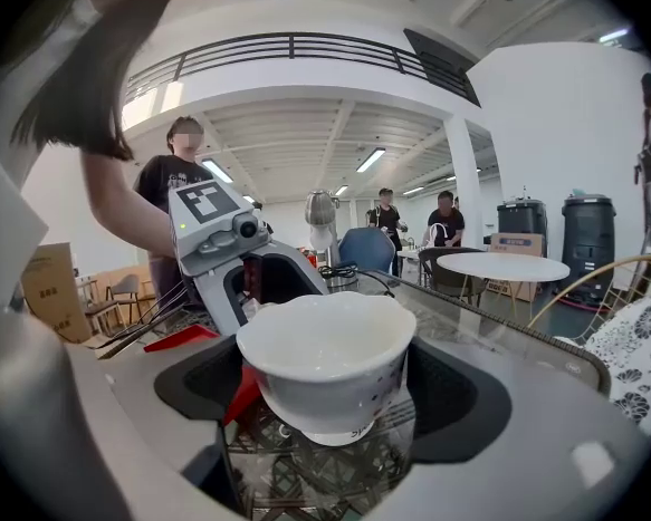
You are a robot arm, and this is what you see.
Question: Camera-to-point (191, 334) range? Give it in cm. Roughly is fine. Spell it out.
Answer: Twenty-three centimetres.

Question: Could you estimate how far point (415, 203) is from the camera? Give it in cm. Roughly is fine. Spell it out.
Answer: Four hundred ninety-seven centimetres.

Question: What's the distance from my viewpoint to point (316, 108)? Give it in cm. Roughly is fine. Spell it out.
Answer: One hundred eighty-seven centimetres.

Question: Next, the distance between point (399, 114) and point (404, 208). Give it in cm. Roughly is fine. Spell it out.
Answer: Three hundred forty-three centimetres.

